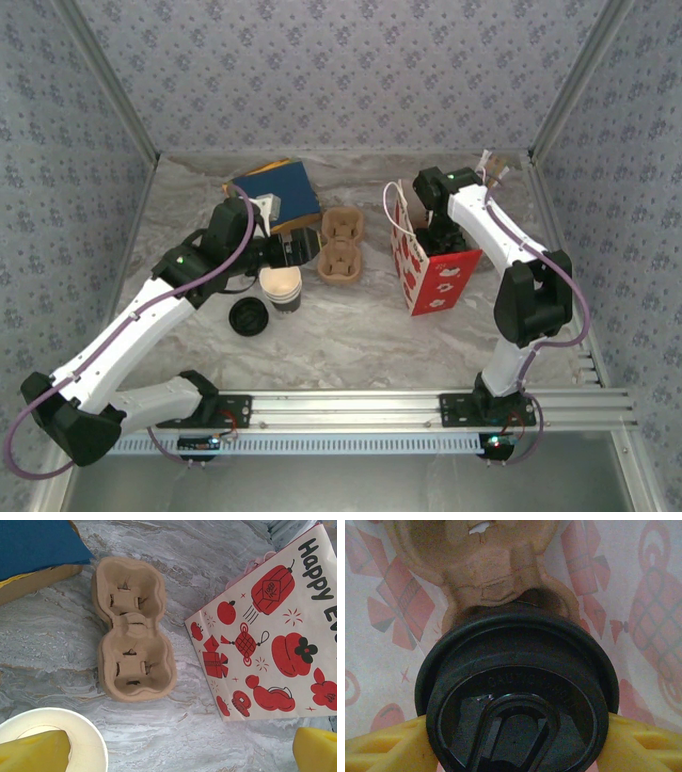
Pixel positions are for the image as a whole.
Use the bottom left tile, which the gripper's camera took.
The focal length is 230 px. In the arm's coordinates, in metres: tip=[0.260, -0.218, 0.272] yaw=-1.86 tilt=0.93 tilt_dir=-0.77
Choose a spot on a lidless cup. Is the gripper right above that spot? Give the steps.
Lidless cup: pixel (77, 742)
Where the gripper would land: (109, 739)
Gap right in the image: about -0.012 m
Gap up in the image: about -0.005 m
Image right, in the arm's axes = (cos(yaw), sin(yaw)) = (cos(-1.86), sin(-1.86)) = (-0.285, -0.958)
Image up, in the arm's axes = (-sin(yaw), cos(yaw)) = (0.958, -0.285)
Move = gap right * image right + gap up * image up = -0.012 * (-0.285, -0.958) + (-0.005) * (0.958, -0.285) = (-0.001, 0.013) m
New position = tip + move = (0.260, -0.218) + (-0.001, 0.013) = (0.259, -0.205) m
Length of the move = sqrt((-0.001)^2 + 0.013^2) = 0.013 m
Lined up (within 0.02 m)? 0.013 < 0.02, so yes
